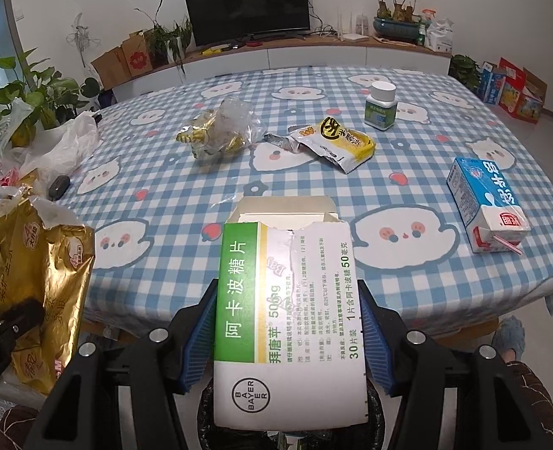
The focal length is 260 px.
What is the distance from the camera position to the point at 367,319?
3.55 inches

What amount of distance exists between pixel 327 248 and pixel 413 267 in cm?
14.9

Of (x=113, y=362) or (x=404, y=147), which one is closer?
(x=113, y=362)

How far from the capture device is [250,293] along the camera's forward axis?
0.104 meters

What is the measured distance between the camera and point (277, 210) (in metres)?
0.137

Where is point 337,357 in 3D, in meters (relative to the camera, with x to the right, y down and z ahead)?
(0.023, 0.051, 0.088)

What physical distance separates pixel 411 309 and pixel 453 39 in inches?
79.42

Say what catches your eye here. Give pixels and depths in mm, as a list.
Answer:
- white pill bottle [381, 105]: 323 mm
- milk carton [486, 204]: 197 mm
- yellow snack packet [339, 141]: 329 mm
- checked tablecloth [183, 199]: 310 mm

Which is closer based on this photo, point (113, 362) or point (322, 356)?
point (113, 362)

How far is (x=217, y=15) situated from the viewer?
1.161 metres

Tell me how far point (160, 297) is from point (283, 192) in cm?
17.5

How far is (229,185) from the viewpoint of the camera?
1.033ft

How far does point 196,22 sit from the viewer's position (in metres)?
1.187

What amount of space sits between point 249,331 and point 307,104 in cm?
42.8

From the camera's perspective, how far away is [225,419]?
0.077 meters

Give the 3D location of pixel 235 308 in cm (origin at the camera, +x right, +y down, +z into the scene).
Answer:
(-1.7, 3.4, 10.1)

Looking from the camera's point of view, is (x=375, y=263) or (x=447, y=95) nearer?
(x=375, y=263)

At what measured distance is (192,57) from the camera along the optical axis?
129.2cm
